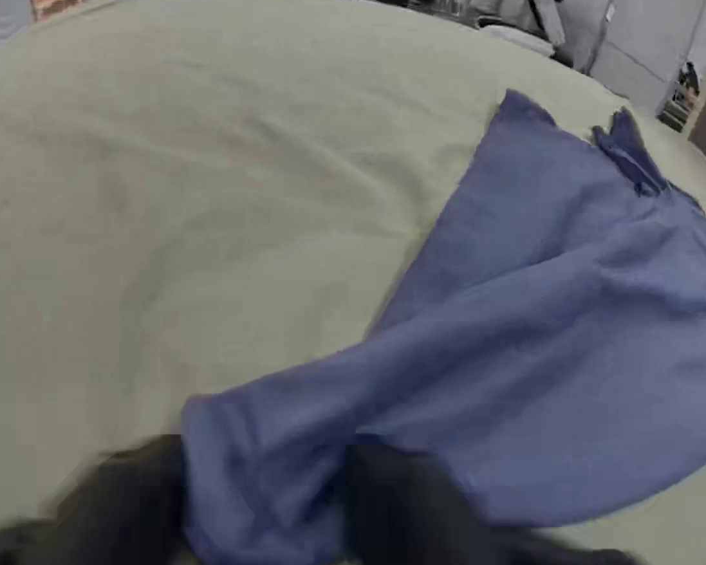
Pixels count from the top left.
true distance point column 86, row 280 to point column 472, row 33 (inches): 35.9
point column 472, row 33 z distance from camera (inches): 27.8
greater camera distance (point column 174, row 74, point column 364, row 319): point column 174, row 74
estimated depth of point column 393, row 60 (inches): 14.9
point column 86, row 280 depth from viewpoint (inches): 4.8
